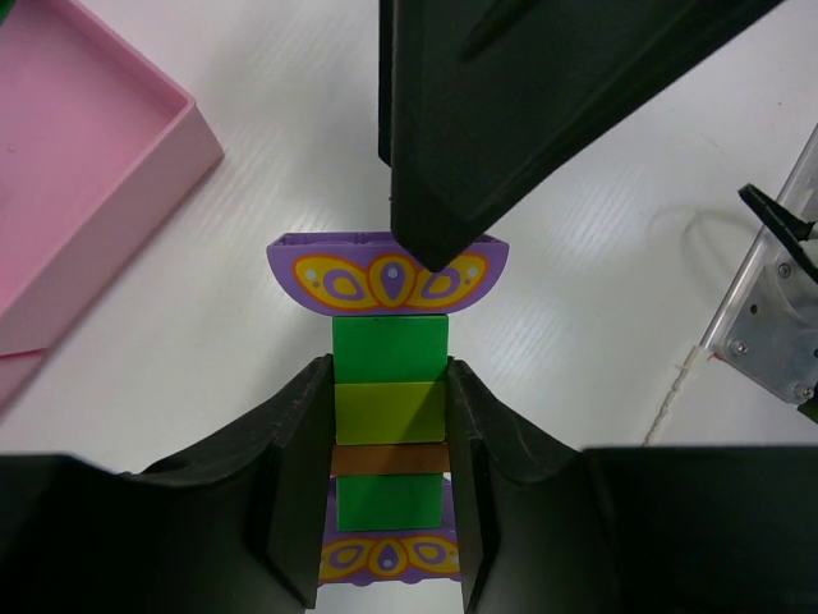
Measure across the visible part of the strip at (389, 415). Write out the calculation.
True span ≈ 1.8 cm
Opposite edges: (389, 383), (390, 445)
Span in pixels = √((390 − 389)² + (445 − 383)²) = 62 px
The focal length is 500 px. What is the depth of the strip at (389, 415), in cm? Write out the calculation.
Distance = focal length × true span / span in pixels = 500 × 1.8 / 62 = 14.5 cm
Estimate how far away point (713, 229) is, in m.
0.343
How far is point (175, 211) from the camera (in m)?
0.281
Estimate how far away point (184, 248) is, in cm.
28.2
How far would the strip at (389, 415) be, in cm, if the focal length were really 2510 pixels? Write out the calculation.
Distance = focal length × true span / span in pixels = 2510 × 1.8 / 62 = 72.9 cm
